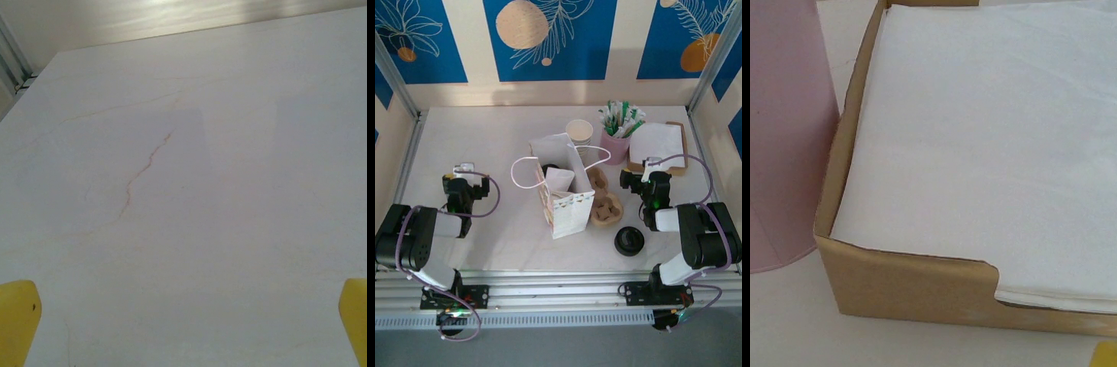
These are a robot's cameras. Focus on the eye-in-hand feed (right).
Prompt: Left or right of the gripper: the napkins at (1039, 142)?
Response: Right.

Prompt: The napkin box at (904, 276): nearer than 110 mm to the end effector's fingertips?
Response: Yep.

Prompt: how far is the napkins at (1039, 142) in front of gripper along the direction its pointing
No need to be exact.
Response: The napkins at (1039, 142): 10 cm.

